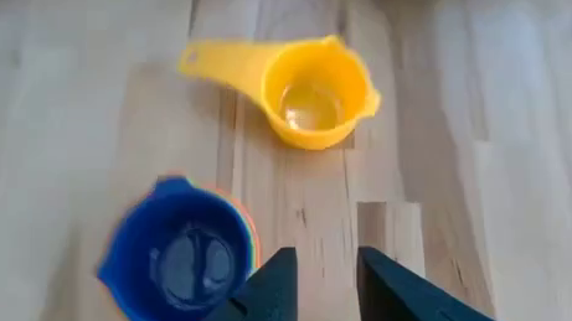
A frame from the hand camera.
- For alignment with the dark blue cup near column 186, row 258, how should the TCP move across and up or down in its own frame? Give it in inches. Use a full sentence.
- Aligning the claw with the dark blue cup near column 186, row 258 in gripper coordinates takes 3.1 in to the left and 2.8 in down.
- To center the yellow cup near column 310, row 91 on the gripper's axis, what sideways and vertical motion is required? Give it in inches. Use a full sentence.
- Aligning the claw with the yellow cup near column 310, row 91 in the gripper's frame takes 0.1 in to the right and 0.9 in up.
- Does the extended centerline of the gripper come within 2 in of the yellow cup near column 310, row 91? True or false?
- True.
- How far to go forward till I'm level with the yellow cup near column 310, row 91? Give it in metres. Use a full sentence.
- Depth-wise, along the approach, the yellow cup near column 310, row 91 lies in front of the fingers by 0.213 m.
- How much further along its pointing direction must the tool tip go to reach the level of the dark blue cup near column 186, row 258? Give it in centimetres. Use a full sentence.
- The axial distance from the jaws to the dark blue cup near column 186, row 258 is 12.9 cm.
